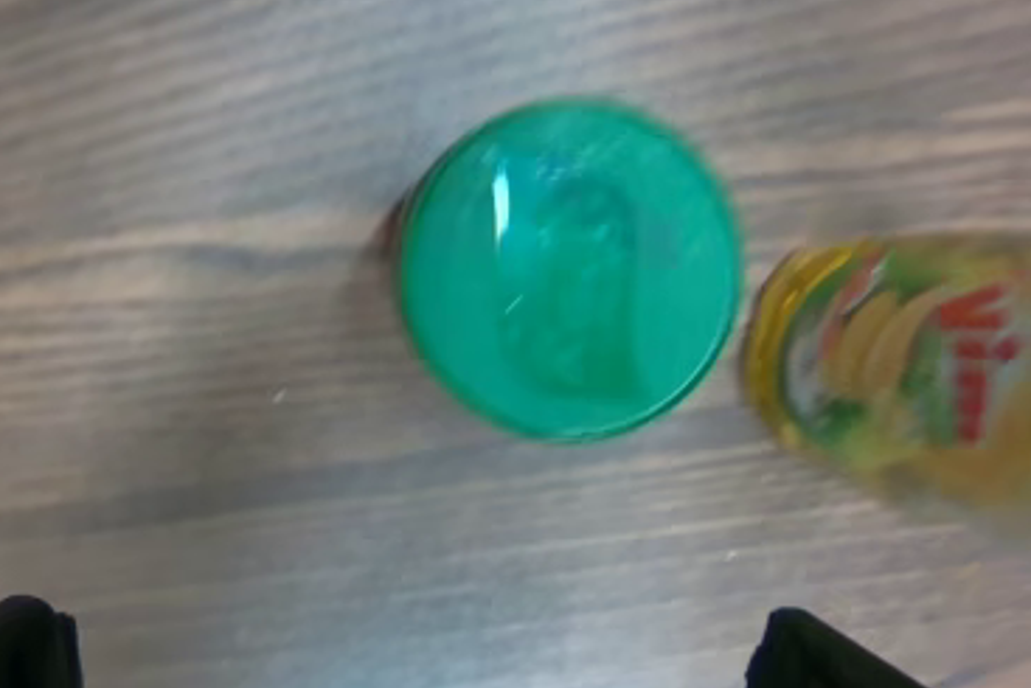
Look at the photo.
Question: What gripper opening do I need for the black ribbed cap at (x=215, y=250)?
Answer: I can't spot any black ribbed cap.

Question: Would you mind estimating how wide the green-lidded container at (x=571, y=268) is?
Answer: 2.6 inches

